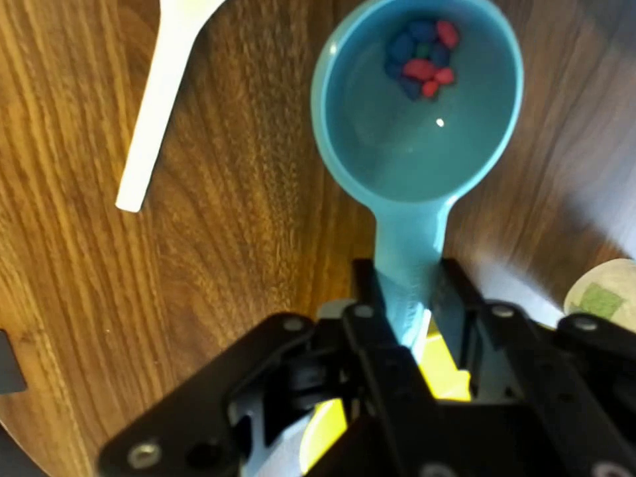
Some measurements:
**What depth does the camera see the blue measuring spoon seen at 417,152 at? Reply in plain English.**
Somewhere near 16.6 centimetres.

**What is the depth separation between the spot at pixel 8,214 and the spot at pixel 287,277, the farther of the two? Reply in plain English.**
The spot at pixel 287,277 is farther by 5.6 centimetres.

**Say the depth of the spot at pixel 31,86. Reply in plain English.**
The camera is 19.8 centimetres from the spot at pixel 31,86.

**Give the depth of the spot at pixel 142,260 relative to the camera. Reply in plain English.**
Approximately 25.7 centimetres.

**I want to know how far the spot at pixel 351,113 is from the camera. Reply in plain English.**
The camera is 16.6 centimetres from the spot at pixel 351,113.

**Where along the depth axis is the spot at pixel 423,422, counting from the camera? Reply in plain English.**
Maybe 8.0 centimetres.

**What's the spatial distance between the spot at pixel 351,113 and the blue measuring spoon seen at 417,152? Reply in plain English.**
Estimated: 2.6 centimetres.

